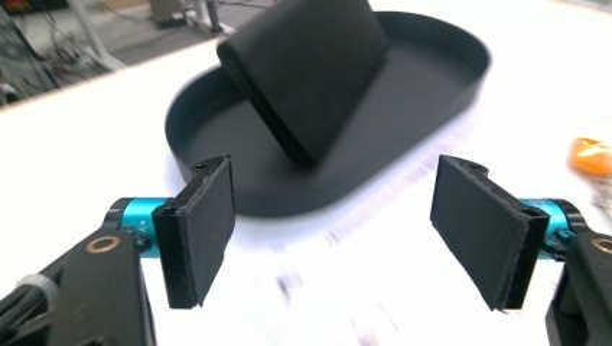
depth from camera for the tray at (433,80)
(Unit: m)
0.303 m
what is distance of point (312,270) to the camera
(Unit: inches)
6.8 in
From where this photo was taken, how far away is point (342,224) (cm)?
19.3 cm
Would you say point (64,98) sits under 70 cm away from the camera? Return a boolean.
true
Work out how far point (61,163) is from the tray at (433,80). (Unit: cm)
32.4 cm
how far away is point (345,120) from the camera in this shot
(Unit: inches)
10.3 in
